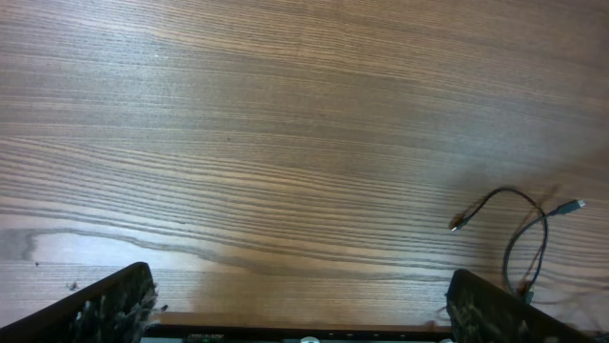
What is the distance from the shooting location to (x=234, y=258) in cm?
39.8

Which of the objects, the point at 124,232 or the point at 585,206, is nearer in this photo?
the point at 124,232

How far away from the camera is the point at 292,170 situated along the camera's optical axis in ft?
1.238

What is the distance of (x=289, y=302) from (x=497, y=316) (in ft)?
1.263

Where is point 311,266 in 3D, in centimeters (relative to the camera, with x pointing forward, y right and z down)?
(41.2, 0.9, 12.5)

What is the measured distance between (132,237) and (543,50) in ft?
1.821

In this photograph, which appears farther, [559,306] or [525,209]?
[559,306]

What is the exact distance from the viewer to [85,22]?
0.316 metres

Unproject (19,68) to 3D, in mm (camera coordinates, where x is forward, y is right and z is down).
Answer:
(320, -299, -109)

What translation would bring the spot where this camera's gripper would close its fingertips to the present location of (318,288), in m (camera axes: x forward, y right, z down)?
(0.326, 0.019, 0.125)

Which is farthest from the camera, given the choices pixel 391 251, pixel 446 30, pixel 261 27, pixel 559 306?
pixel 559 306

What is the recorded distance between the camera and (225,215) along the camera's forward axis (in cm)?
38.2

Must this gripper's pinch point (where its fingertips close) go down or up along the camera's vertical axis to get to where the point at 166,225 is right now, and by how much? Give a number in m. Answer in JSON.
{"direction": "down", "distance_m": 0.031}

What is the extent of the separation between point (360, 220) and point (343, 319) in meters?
0.153

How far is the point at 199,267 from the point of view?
39.6 cm

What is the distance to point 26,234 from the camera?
362mm

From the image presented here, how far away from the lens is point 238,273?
40.4 centimetres

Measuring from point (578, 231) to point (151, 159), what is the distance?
1.936 ft

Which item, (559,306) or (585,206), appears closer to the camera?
(585,206)

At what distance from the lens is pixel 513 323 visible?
67 mm

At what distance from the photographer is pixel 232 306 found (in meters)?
0.415

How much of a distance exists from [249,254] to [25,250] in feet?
0.876

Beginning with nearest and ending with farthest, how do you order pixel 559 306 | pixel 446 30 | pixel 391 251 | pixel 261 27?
pixel 261 27, pixel 446 30, pixel 391 251, pixel 559 306

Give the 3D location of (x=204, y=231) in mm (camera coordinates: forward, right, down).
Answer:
(384, -126, 73)

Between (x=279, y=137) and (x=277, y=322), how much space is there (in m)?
0.258

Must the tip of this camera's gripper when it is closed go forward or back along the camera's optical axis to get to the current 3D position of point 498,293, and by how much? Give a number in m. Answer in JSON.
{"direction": "back", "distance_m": 0.020}

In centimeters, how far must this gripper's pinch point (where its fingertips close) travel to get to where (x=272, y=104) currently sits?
28.6
